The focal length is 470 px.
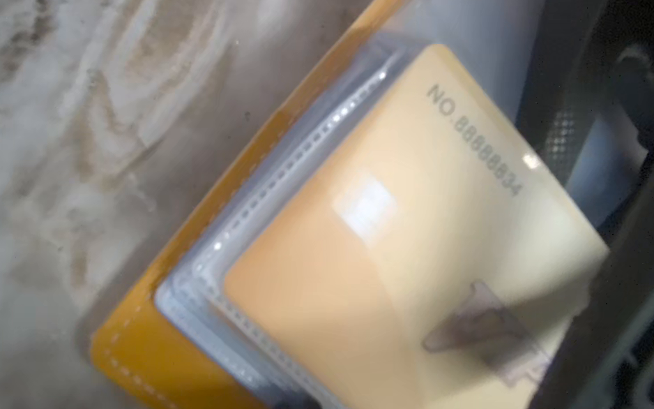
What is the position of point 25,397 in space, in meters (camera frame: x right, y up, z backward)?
(-0.055, -0.032, -0.084)

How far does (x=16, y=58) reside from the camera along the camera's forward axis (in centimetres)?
8.8

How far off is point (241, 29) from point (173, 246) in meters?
0.05

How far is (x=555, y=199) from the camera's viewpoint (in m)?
0.09

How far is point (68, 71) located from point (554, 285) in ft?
0.34

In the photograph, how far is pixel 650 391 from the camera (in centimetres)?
7.6

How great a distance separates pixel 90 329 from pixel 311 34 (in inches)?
3.17

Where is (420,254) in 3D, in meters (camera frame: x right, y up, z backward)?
(0.016, -0.008, -0.087)

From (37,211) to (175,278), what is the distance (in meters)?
0.03

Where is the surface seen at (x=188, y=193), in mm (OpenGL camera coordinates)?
(-30, 2, -101)

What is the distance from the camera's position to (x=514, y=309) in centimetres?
9.3

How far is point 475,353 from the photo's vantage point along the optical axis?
9.3 centimetres

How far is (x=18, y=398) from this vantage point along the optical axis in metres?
0.08

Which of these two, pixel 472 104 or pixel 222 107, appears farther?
pixel 222 107

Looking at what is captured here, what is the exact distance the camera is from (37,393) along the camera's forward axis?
8.5cm

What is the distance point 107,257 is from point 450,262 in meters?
0.07

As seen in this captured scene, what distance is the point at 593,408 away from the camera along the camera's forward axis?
0.242ft

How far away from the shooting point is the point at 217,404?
0.311ft

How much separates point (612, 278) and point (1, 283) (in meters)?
0.10

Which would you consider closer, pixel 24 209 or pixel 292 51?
pixel 24 209

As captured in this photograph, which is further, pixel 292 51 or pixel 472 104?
pixel 292 51
